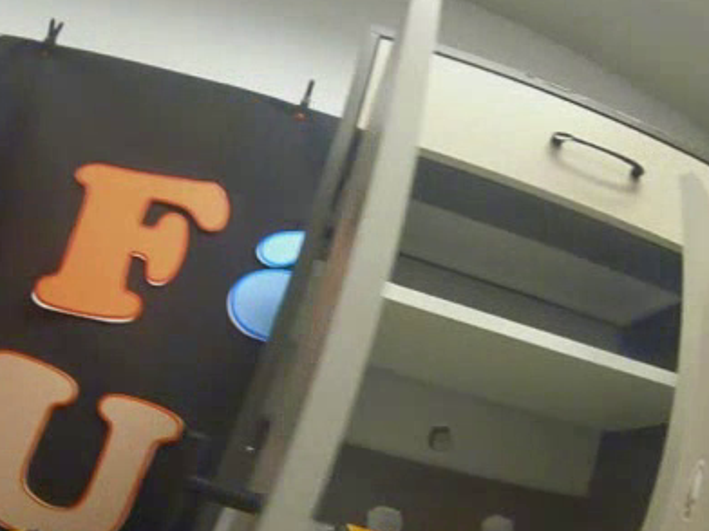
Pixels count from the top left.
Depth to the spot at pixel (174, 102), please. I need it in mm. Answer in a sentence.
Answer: The spot at pixel (174, 102) appears at a camera distance of 995 mm.
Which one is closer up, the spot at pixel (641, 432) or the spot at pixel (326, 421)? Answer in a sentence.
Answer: Looking at the spot at pixel (641, 432) and the spot at pixel (326, 421), the camera sits closer to the spot at pixel (326, 421).
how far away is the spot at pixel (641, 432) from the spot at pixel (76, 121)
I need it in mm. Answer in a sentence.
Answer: From the spot at pixel (76, 121) to the spot at pixel (641, 432) it is 1061 mm.
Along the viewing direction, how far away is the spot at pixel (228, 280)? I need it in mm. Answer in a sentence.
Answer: Along the camera's viewing axis, the spot at pixel (228, 280) is 887 mm out.
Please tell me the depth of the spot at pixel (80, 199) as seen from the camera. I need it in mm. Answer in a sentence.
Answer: The estimated depth of the spot at pixel (80, 199) from the camera is 868 mm.
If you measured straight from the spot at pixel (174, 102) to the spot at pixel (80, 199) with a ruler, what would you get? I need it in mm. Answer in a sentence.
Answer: In the real scene, the spot at pixel (174, 102) and the spot at pixel (80, 199) are separated by 285 mm, point to point.
